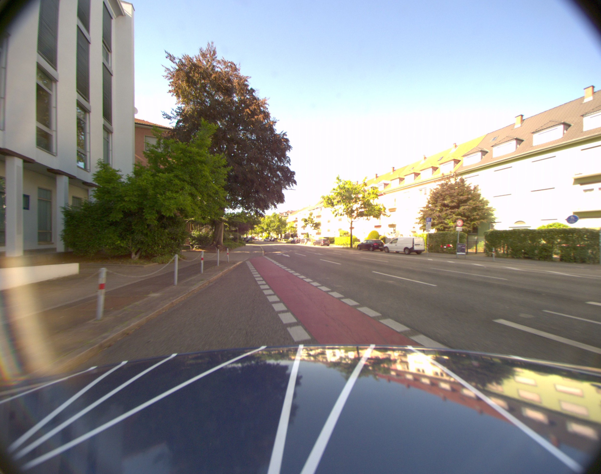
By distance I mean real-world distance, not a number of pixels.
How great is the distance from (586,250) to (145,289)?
79.8ft

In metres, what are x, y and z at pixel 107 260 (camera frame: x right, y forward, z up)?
(-10.02, 10.89, -1.10)

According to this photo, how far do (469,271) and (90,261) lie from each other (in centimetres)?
1870

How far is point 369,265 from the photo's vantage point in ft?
39.9

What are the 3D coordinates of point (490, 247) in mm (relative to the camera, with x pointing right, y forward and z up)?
(16645, 18632, -692)

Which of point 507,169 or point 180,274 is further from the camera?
point 507,169

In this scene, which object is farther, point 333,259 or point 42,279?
point 333,259

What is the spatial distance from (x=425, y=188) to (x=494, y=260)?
23.2m

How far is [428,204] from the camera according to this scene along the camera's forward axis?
2626 cm

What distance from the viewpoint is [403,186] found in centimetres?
3612

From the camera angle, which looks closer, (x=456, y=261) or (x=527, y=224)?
(x=456, y=261)

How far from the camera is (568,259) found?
47.4ft

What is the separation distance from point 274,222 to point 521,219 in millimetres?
60815

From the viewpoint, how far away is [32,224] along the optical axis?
967 centimetres

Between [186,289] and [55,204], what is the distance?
8.52 meters

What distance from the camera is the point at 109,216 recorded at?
9.28 m

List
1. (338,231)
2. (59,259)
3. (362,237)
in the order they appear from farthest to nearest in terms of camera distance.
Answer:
(338,231), (362,237), (59,259)

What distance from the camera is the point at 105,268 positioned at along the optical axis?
9.09 meters

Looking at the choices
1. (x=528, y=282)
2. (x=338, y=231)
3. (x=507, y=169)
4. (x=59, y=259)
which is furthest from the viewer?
(x=338, y=231)

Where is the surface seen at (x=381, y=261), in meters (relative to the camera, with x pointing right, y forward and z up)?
(5.36, 14.25, -1.48)

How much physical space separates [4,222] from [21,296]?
20.4 ft

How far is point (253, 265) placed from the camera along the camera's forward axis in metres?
13.0

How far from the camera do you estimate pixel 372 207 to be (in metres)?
31.5
